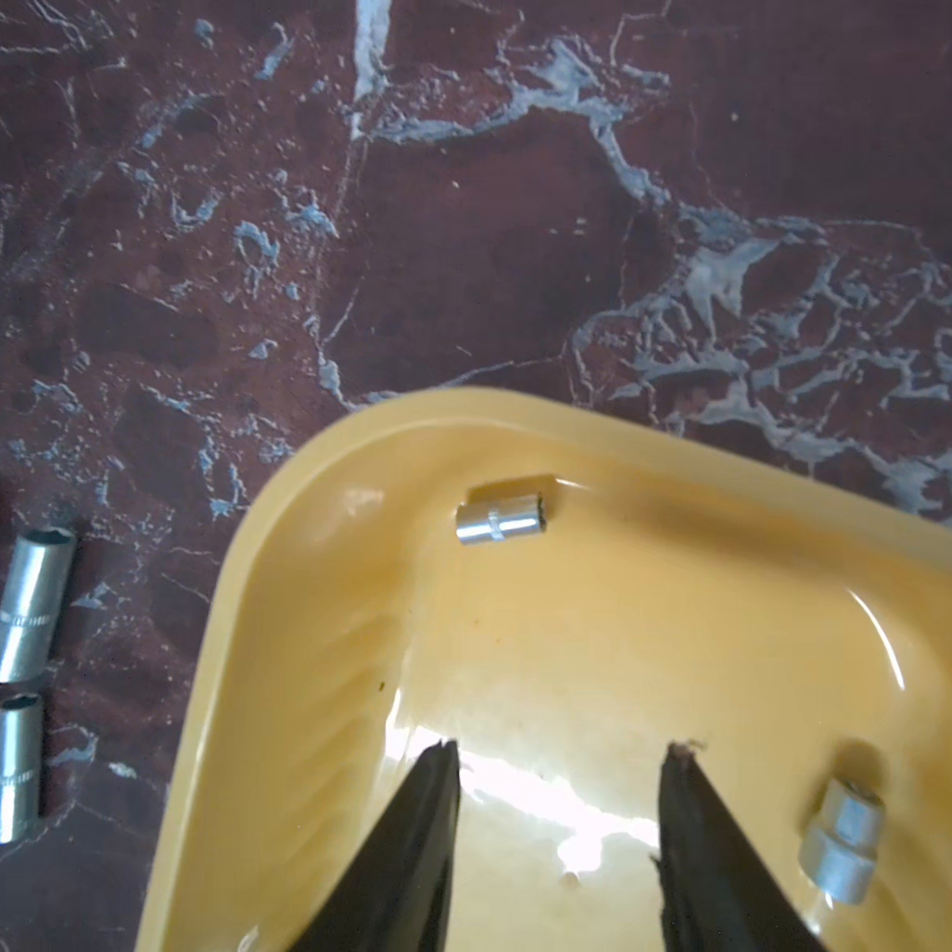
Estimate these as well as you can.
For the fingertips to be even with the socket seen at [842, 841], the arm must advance 0.02 metres.
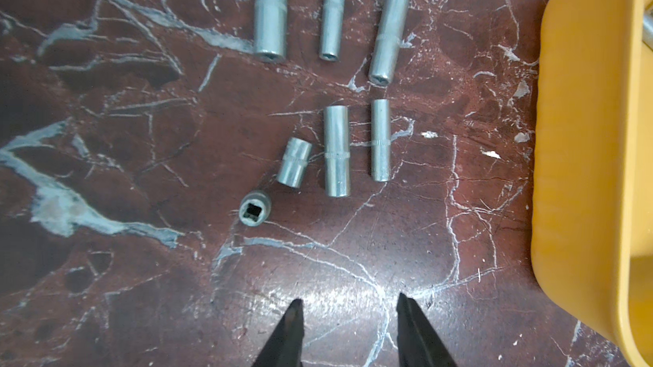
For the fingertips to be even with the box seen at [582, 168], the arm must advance 0.07 metres.
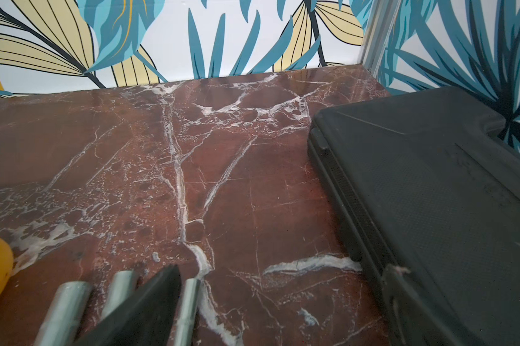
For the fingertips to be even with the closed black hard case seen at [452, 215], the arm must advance 0.05 metres.
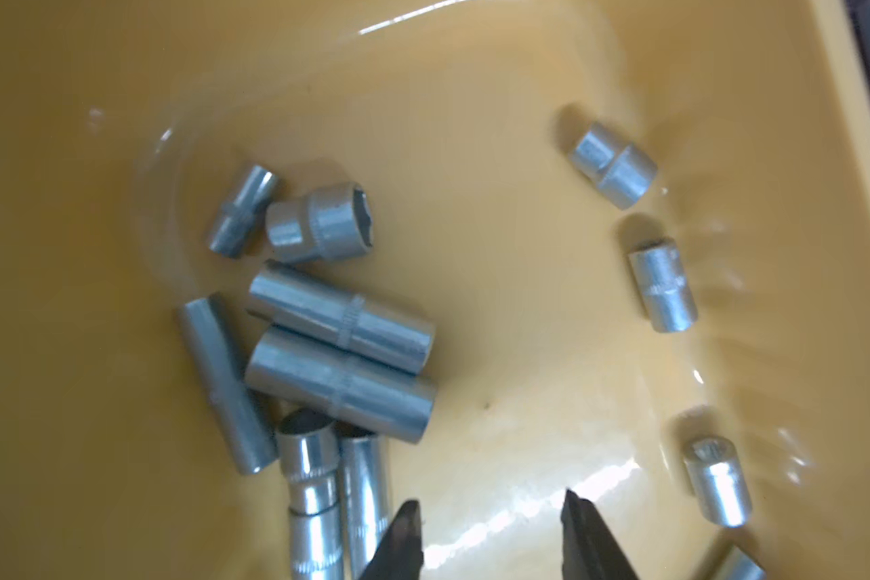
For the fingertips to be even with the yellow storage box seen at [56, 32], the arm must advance 0.03 metres.
